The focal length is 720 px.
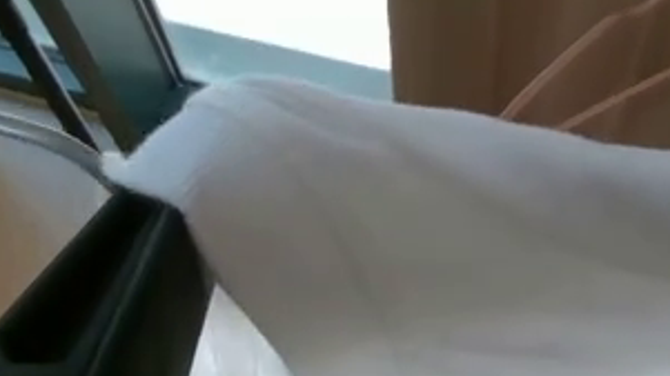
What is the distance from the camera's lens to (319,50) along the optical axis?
1392 millimetres

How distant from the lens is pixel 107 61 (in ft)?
4.466

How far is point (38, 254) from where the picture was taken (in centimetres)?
142.6

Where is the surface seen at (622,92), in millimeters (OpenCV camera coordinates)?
(338, -114, 805)

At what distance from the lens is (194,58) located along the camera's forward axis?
1532 mm

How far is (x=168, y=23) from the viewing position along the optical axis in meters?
1.485

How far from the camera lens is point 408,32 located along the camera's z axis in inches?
31.45

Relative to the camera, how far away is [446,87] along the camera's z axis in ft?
2.923

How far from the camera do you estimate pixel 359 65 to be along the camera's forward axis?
1.383 meters

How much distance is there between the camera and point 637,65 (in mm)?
783
